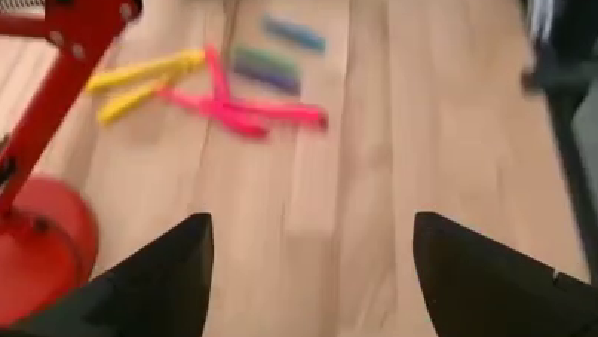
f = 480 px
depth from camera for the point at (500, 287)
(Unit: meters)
Close to 0.075 meters.
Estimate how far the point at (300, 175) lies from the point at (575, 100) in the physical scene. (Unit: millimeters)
About 281 millimeters, straight-line.
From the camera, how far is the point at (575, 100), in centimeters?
48.1 centimeters.
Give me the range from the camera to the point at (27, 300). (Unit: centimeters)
Roughly 38.0 centimeters.
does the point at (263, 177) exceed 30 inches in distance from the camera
No
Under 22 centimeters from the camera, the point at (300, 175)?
No
